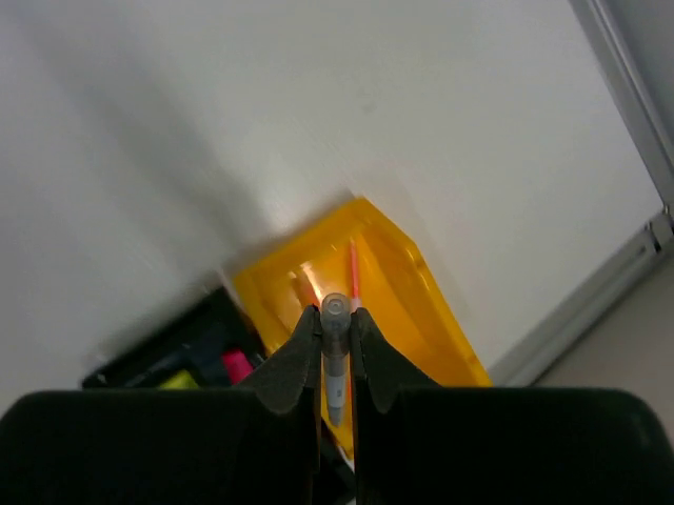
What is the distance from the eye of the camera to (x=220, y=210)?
1.064 ft

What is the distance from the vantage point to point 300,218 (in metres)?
0.34

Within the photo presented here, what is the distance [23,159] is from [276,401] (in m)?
0.31

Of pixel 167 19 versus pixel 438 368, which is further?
pixel 438 368

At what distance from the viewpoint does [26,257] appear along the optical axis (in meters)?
0.29

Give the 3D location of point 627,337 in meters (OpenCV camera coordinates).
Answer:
(0.308, 0.087, 0.448)

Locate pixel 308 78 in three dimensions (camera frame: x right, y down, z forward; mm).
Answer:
(-29, -142, 327)

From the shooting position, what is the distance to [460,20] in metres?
0.35

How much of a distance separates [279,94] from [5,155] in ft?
0.64

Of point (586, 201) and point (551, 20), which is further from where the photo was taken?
point (586, 201)

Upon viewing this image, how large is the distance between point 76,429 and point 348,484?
12.15 inches

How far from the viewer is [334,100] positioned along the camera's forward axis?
1.099ft

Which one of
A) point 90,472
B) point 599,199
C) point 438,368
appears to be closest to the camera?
point 90,472

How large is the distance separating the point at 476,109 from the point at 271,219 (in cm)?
20.7

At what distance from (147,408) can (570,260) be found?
461 mm

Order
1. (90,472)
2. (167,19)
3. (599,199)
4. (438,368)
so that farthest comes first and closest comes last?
(599,199), (438,368), (167,19), (90,472)

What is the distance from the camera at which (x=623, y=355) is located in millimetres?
435

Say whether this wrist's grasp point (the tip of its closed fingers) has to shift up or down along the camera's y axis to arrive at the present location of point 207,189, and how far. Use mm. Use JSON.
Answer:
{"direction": "up", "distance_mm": 74}

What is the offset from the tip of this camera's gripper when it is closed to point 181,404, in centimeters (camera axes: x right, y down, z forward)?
(-1.0, -1.0, -11.5)

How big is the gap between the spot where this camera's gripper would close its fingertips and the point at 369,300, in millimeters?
219

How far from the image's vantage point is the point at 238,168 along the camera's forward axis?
0.32 m

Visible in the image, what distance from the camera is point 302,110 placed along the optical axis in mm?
330

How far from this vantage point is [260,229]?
33.4cm

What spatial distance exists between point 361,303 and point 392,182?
0.11 meters

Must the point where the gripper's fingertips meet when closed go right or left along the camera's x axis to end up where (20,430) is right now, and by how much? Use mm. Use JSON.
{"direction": "left", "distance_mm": 22}

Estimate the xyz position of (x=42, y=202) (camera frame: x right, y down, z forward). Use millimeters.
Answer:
(-215, -39, 291)
